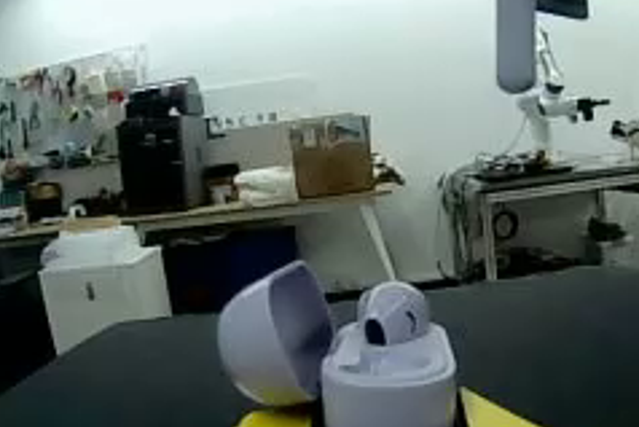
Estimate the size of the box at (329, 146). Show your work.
Actual size ≈ 35.1 cm
Edge pixels: (326, 115), (335, 195)
Size in pixels = sqrt((335 - 326)^2 + (195 - 115)^2) = 81 px
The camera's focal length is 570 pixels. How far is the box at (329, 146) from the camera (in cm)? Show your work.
Depth = focal length * actual size / size in pixels = 570 * 35.1 / 81 = 247.0 cm
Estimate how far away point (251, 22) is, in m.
3.086
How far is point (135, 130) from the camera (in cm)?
256.5
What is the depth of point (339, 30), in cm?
308.8
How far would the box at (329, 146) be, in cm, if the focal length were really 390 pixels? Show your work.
Depth = focal length * actual size / size in pixels = 390 * 35.1 / 81 = 169.0 cm
